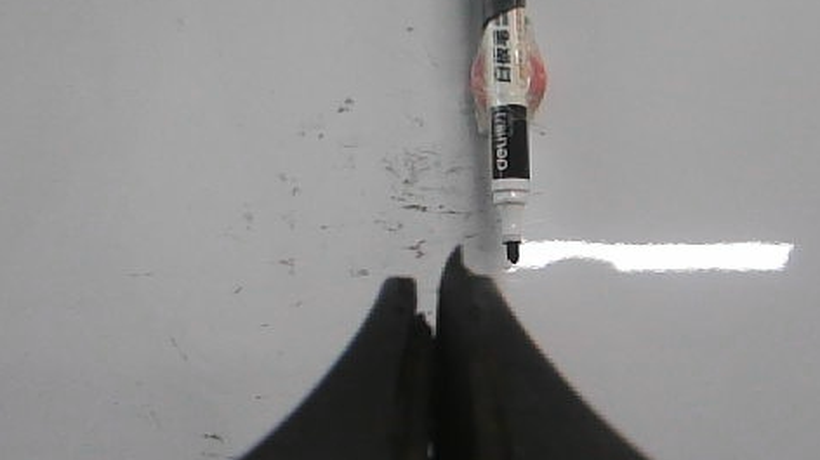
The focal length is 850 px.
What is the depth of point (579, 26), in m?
0.350
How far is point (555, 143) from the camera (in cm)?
34.2
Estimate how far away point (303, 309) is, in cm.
33.1
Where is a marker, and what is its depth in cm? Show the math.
Pixel: (508, 87)
Opposite edges: (471, 85), (546, 85)
Span in the image = 546 - 471 = 75 px
Actual span ~ 2.9 cm
Depth = focal length * actual span / span in the image = 850 * 2.9 / 75 = 32.9 cm
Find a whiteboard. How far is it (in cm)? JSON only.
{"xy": [112, 26], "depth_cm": 35.1}
